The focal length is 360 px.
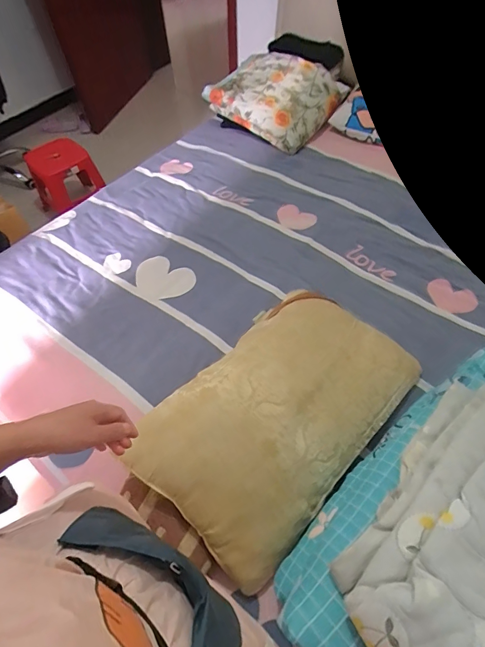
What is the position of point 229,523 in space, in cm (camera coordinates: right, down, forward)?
(-2.5, 38.6, 69.8)

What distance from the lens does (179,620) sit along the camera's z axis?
335 mm

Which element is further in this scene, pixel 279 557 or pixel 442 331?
pixel 442 331

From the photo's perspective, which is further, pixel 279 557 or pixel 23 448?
pixel 279 557

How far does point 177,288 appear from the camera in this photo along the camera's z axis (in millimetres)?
1113

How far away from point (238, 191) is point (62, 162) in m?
1.05

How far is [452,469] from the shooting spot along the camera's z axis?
0.56 meters

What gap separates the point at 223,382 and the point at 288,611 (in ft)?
1.26

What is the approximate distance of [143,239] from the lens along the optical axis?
1236 mm

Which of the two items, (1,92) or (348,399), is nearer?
(348,399)

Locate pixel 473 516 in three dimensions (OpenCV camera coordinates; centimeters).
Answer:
(32.6, 27.2, 51.0)

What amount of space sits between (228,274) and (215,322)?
159 mm

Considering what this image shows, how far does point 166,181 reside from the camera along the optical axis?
4.810ft

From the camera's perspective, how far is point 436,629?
43.9 centimetres

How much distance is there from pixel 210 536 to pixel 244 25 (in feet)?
8.64

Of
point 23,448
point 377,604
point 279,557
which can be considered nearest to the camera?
point 23,448

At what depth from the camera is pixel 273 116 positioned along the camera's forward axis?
4.702ft

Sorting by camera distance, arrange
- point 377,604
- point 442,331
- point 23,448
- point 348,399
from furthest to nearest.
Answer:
point 442,331 > point 348,399 > point 377,604 > point 23,448

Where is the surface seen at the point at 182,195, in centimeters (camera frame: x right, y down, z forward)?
(-22.5, -47.9, 135.1)

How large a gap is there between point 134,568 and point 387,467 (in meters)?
0.46

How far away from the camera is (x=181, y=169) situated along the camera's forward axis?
1.46m

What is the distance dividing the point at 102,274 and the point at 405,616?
112.1cm

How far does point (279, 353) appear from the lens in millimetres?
786
